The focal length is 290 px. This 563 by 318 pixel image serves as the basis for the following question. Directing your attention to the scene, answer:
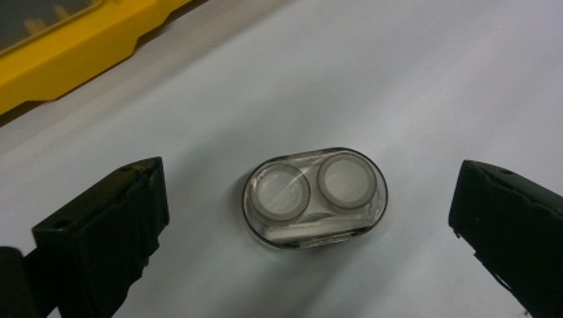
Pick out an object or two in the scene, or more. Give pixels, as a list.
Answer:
- small clear oval case (315, 196)

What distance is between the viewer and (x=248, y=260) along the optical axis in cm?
13.1

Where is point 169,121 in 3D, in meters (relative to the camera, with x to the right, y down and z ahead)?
(-0.061, -0.021, 0.155)

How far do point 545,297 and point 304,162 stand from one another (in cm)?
8.7

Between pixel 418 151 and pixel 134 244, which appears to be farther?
pixel 418 151

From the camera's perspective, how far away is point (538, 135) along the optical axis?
0.529ft

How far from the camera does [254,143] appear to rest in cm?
15.2

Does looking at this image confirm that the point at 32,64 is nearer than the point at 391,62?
Yes

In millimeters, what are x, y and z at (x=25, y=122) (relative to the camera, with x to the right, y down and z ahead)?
(-135, -20, 151)

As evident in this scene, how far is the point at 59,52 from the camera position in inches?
5.53

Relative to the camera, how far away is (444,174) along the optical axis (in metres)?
0.151

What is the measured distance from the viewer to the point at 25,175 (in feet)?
0.462

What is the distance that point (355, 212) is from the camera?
4.89 inches

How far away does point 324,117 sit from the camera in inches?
6.30

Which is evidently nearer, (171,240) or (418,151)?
(171,240)

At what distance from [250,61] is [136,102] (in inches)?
2.70

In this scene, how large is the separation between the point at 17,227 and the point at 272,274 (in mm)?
119

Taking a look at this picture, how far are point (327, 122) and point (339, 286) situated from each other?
0.273 ft
